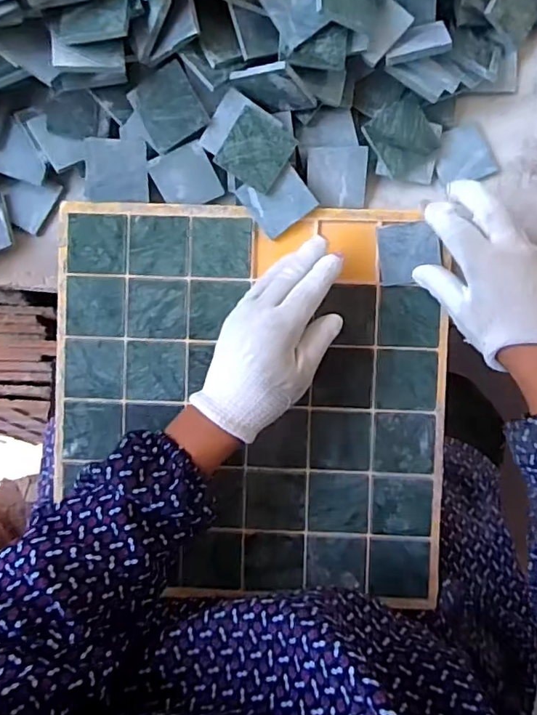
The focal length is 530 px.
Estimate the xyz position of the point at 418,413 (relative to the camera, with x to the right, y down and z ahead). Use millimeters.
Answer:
(124, 46, 438)

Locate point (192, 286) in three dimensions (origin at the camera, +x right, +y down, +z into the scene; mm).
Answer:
(-65, -61, 458)

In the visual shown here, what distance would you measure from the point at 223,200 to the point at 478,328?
239mm

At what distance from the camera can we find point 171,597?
0.45m

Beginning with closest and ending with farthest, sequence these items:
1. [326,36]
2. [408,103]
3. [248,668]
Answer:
[248,668] < [326,36] < [408,103]

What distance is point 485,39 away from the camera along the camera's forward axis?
1.431 ft

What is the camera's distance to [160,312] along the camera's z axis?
46.1 centimetres

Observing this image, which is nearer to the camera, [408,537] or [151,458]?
[151,458]

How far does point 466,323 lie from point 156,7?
0.31m

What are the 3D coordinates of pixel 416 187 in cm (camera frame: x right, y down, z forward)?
(12.8, -14.7, 45.6)

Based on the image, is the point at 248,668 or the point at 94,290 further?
the point at 94,290

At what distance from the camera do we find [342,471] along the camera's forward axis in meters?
0.45

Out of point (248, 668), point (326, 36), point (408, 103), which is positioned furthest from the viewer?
point (408, 103)

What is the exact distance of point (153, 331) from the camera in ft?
1.51

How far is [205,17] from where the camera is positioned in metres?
0.39

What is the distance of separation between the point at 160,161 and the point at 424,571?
40.5 centimetres

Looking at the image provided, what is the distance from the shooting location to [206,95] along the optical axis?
1.353ft

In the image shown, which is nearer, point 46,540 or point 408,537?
point 46,540

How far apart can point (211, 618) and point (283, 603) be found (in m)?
0.05

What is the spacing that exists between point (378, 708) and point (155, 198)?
0.40 meters

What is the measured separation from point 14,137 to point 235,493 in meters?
0.35

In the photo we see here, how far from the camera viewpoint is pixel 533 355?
14.09 inches

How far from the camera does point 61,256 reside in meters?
0.46
